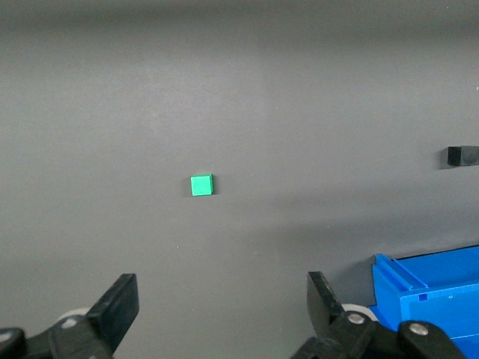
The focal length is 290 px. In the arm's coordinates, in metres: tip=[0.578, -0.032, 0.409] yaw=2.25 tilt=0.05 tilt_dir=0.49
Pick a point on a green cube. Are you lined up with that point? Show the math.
Green cube: at (201, 185)
Where the gripper would land: (238, 186)
Error right in the image ~ -0.068 m
Error up in the image ~ 0.006 m
Image right, in the arm's axes = (cos(yaw), sin(yaw)) = (cos(2.25), sin(2.25)) = (-0.628, 0.778)
Image up, in the arm's axes = (-sin(yaw), cos(yaw)) = (-0.778, -0.628)
Move = error right * image right + error up * image up = -0.068 * (-0.628, 0.778) + 0.006 * (-0.778, -0.628) = (0.038, -0.057) m
Target = tip + move = (0.578, -0.032) + (0.038, -0.057) = (0.616, -0.089) m
Distance to move = sqrt(0.038**2 + (-0.057)**2) = 0.069 m
Lined up (within 0.02 m)? 0.069 >= 0.02, so no
